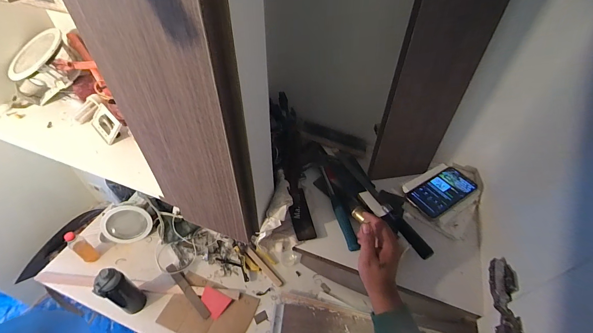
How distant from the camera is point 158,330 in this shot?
3.316 feet

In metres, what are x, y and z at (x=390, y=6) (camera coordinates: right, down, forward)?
(0.190, -0.322, 0.561)

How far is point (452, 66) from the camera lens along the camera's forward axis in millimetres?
495

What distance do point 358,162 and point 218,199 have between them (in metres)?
0.364

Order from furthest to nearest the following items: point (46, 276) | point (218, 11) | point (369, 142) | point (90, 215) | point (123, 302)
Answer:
point (90, 215) > point (46, 276) > point (123, 302) > point (369, 142) > point (218, 11)

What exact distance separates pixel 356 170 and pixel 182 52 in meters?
0.480

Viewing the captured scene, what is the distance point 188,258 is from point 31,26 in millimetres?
939

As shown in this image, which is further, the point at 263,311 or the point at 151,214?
the point at 151,214

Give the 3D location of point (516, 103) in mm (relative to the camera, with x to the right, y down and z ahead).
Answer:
(444, -127, 563)

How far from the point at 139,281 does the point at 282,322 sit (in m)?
0.608

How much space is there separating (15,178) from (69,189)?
294 millimetres

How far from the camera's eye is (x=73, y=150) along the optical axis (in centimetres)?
73.8

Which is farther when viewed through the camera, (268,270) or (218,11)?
(268,270)

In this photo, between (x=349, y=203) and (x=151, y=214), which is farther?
(x=151, y=214)

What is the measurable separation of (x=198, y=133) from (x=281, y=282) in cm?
90.6

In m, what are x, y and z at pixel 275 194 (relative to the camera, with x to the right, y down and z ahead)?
(-0.043, 0.058, 0.575)

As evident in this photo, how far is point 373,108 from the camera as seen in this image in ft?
2.212

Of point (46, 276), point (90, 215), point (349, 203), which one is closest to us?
point (349, 203)

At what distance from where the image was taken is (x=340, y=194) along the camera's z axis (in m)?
0.643

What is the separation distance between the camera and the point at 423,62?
0.492m

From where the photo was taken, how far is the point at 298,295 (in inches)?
42.26

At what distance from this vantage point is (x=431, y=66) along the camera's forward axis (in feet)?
1.622

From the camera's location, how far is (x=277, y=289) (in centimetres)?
110.9
